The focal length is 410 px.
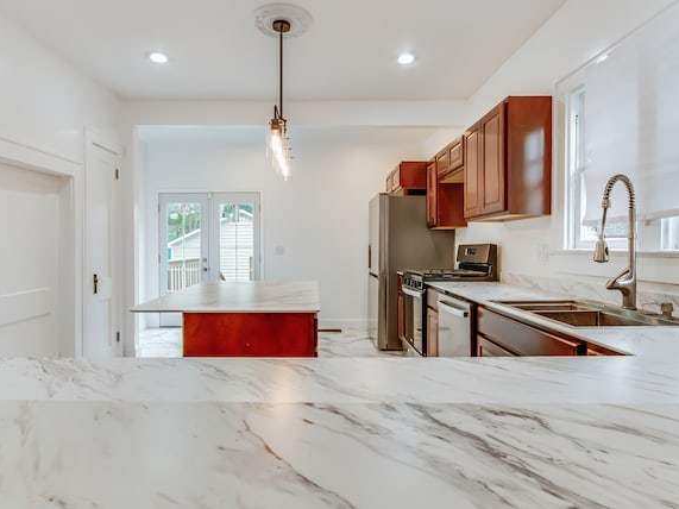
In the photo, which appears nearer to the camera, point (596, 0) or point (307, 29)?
point (596, 0)

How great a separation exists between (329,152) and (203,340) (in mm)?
3995

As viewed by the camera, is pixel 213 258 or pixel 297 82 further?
pixel 213 258

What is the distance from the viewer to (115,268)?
391 cm

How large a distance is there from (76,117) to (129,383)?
349 centimetres

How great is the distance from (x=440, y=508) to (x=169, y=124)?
4.31 metres

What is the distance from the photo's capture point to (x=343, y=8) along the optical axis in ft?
8.07

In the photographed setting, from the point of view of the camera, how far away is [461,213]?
164 inches

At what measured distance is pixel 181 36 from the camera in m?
2.80

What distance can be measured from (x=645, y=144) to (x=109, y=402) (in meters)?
2.28

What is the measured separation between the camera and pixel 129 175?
13.3 ft

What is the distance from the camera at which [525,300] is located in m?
2.21

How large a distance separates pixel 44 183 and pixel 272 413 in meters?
3.39

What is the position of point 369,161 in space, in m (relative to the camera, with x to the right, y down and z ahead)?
(0.42, -1.30, 5.72)

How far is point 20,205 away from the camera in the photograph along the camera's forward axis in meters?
2.82

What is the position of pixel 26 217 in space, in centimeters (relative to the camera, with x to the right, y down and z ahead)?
(-220, -26, 289)

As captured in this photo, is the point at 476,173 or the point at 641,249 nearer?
the point at 641,249

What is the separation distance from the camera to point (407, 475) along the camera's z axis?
0.49 meters

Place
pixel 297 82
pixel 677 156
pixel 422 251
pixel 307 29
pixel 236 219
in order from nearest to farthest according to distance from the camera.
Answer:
1. pixel 677 156
2. pixel 307 29
3. pixel 297 82
4. pixel 422 251
5. pixel 236 219

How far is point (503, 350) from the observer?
6.57 feet

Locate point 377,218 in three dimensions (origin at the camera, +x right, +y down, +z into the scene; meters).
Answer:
(0.43, -0.41, 4.62)

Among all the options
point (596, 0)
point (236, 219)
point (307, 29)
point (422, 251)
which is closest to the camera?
point (596, 0)

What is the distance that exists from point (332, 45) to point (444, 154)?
157cm
